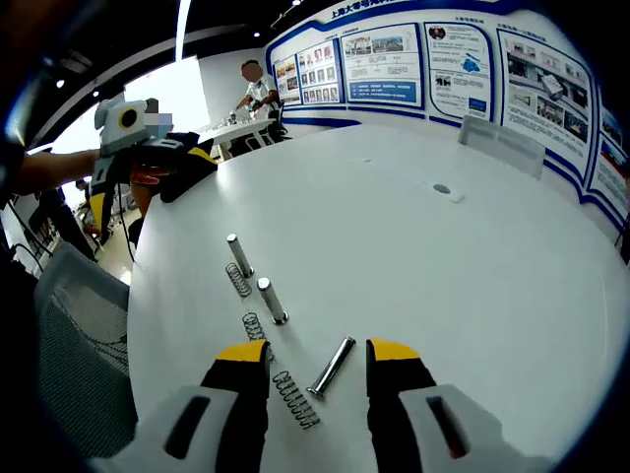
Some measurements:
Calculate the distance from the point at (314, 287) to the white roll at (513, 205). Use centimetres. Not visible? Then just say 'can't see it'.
can't see it
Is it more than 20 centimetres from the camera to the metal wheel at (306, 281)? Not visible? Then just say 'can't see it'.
can't see it
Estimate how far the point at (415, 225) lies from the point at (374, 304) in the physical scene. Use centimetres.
15.3 centimetres
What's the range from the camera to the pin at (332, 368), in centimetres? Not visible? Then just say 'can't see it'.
14.3 centimetres
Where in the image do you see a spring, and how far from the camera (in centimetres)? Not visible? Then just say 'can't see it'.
(296, 399), 13.1 centimetres
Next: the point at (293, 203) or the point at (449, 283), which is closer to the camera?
The point at (449, 283)
